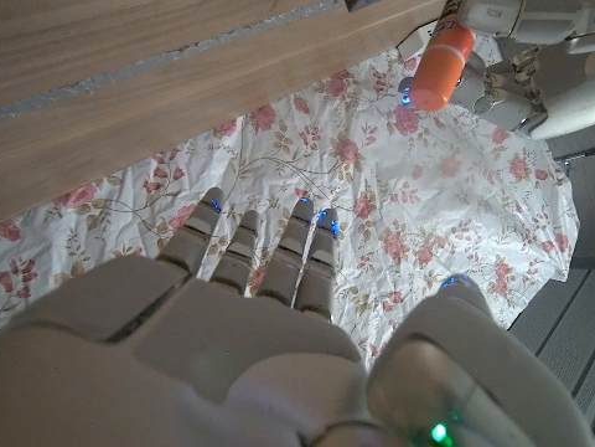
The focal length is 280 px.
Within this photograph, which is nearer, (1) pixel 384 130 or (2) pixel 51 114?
(2) pixel 51 114

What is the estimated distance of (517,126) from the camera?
0.226 meters

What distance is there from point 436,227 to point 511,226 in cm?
27.9

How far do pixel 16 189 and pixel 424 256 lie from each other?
0.780 meters

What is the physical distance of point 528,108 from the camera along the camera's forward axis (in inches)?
8.56

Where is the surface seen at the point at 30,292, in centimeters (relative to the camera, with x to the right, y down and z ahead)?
(-42.5, 10.2, 43.3)

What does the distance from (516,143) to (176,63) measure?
3.296ft

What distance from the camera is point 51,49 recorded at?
0.209 meters

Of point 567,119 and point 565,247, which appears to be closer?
point 567,119

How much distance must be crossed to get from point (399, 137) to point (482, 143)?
0.353m

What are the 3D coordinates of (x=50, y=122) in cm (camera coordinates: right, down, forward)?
(-24.7, -9.3, 27.7)

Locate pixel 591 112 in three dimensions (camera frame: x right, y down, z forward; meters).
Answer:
(0.208, -0.072, 0.202)

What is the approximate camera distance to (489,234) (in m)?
0.794

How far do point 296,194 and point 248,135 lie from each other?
0.154m

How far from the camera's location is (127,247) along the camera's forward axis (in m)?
0.489

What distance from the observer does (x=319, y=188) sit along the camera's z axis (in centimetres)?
62.5

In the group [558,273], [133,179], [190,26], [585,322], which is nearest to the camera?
[190,26]

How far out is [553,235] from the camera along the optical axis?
3.033 feet

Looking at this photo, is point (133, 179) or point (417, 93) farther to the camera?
point (133, 179)

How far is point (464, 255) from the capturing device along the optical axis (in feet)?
2.534

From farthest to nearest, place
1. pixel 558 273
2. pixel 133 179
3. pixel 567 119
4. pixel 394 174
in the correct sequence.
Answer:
pixel 558 273 > pixel 394 174 > pixel 133 179 > pixel 567 119

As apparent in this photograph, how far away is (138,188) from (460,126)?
88.0cm

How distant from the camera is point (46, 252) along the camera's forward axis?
44.3 centimetres
